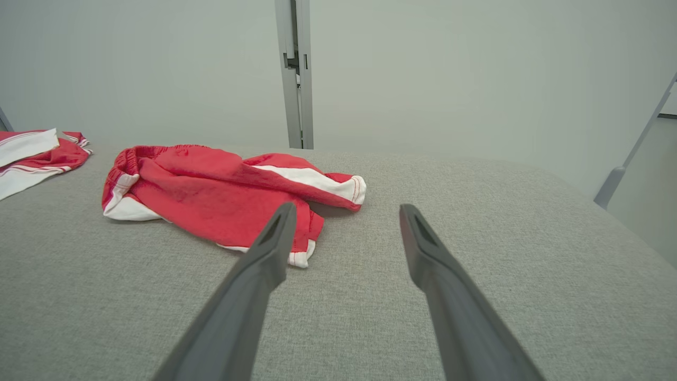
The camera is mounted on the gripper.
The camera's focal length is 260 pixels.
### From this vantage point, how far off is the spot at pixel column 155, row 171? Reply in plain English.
The spot at pixel column 155, row 171 appears at a camera distance of 11.9 inches.

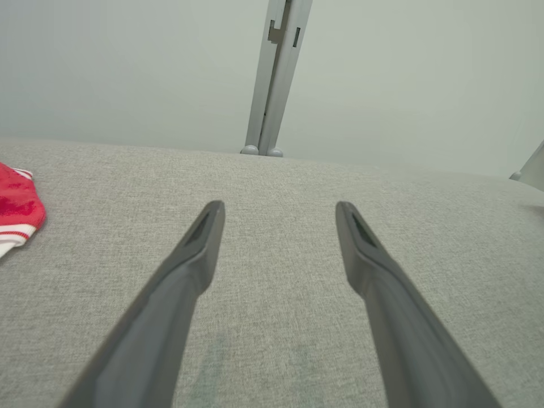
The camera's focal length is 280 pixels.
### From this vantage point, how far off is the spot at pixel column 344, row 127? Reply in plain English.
The spot at pixel column 344, row 127 appears at a camera distance of 26.8 inches.

